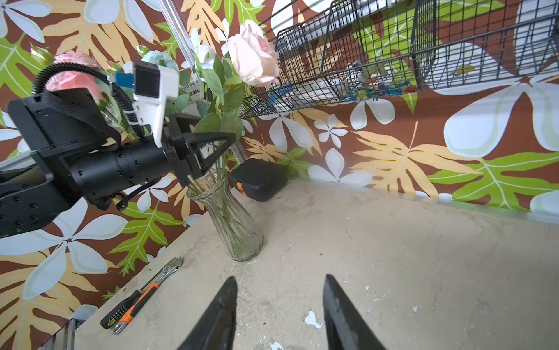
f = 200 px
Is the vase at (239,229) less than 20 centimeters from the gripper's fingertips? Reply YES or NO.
NO
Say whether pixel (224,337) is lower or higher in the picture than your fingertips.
lower
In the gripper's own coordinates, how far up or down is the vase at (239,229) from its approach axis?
down 22.3 centimeters
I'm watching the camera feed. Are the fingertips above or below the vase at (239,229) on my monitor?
below
